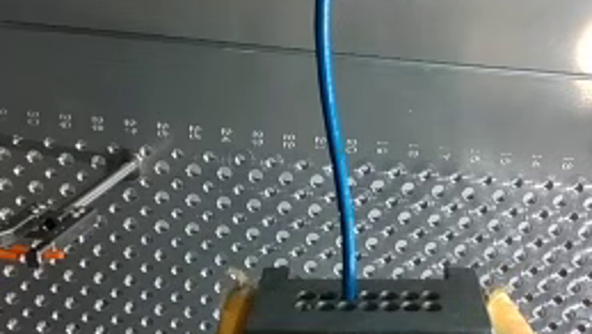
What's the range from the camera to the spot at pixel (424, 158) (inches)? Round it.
About 17 inches.
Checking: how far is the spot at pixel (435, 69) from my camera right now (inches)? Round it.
About 17 inches.
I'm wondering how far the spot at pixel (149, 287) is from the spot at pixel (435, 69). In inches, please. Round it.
About 9 inches.
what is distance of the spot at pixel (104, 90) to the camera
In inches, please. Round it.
About 18 inches.
